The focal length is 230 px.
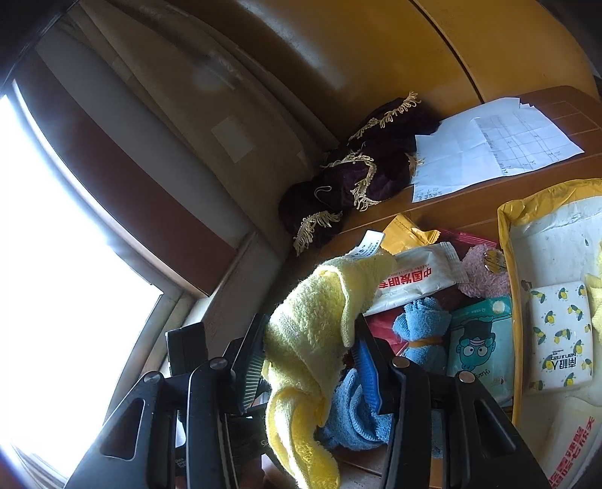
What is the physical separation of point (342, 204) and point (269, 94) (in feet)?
1.16

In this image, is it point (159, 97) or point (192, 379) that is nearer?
point (192, 379)

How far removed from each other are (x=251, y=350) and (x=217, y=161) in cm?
37.7

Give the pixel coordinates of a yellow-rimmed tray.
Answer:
(506, 226)

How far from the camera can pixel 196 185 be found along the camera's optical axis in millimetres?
384

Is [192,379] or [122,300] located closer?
[192,379]

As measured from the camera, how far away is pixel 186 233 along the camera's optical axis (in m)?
0.36

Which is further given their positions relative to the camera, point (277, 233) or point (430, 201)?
point (277, 233)

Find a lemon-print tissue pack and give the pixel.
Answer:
(560, 335)

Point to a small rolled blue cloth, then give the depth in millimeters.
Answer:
(421, 331), 144 millimeters

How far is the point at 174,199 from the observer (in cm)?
35.4

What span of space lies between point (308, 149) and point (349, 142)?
3.91 inches

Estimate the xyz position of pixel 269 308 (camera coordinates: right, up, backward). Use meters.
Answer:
(-0.067, -0.089, -0.406)

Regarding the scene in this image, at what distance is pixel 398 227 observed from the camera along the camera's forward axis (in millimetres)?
252

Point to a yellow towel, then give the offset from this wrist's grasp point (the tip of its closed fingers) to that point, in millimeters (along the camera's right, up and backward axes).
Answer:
[316, 339], offset (3, 1, 32)

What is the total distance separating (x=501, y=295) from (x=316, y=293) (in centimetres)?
14.6

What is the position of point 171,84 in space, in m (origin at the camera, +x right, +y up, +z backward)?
(-0.261, 0.338, -0.294)

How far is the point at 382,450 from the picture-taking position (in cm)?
13.2

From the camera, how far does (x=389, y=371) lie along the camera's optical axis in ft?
0.24

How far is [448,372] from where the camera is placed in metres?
0.13

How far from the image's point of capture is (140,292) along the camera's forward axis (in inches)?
15.29
